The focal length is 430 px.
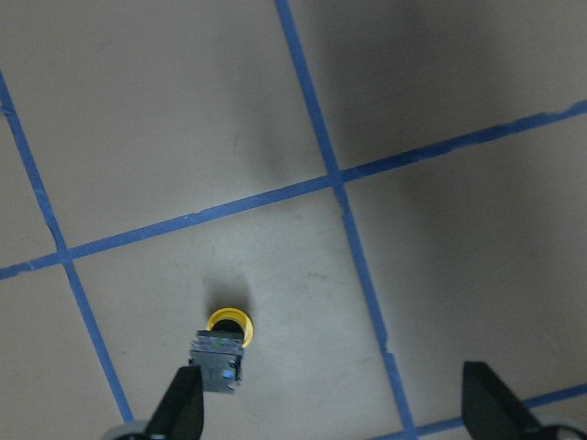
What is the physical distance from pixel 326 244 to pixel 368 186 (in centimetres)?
6.0

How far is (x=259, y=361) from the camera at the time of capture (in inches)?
14.84

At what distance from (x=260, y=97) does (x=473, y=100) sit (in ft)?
0.559

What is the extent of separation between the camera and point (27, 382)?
1.259 ft

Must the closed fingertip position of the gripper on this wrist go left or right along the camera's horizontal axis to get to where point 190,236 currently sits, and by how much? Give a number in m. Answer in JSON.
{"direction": "left", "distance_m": 0.102}

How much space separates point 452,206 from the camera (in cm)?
35.2

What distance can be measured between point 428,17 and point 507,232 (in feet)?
0.606

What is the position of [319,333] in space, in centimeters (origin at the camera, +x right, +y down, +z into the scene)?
(2.1, 9.8, 37.2)

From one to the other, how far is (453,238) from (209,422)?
27.1 centimetres

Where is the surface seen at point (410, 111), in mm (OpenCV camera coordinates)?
(92, -89, 341)

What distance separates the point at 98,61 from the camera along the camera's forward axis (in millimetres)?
339

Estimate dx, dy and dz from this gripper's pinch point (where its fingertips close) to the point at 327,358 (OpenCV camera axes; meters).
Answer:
(0.016, 0.064, 0.215)

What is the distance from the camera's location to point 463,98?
33.9 centimetres

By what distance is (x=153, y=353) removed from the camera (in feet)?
1.238

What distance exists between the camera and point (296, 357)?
37.6 cm

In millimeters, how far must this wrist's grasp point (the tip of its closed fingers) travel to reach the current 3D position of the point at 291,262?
204

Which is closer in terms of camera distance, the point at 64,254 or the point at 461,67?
the point at 461,67

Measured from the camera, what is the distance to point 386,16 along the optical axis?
330mm

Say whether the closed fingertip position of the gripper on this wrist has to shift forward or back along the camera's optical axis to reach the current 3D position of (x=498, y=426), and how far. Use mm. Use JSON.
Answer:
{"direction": "back", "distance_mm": 41}

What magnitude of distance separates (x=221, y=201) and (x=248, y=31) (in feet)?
0.447

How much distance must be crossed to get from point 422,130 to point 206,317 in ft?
0.789

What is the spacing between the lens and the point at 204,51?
0.337m

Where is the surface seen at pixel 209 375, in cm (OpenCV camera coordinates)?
(-6.0, 10.6, 29.4)

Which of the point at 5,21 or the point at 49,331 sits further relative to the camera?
the point at 49,331

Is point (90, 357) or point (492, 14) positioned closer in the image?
point (492, 14)
